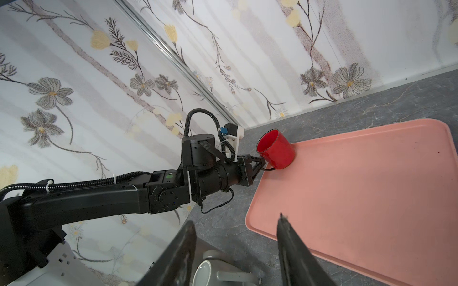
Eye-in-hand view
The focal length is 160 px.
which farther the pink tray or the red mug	the red mug
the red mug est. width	0.081 m
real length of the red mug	0.116 m
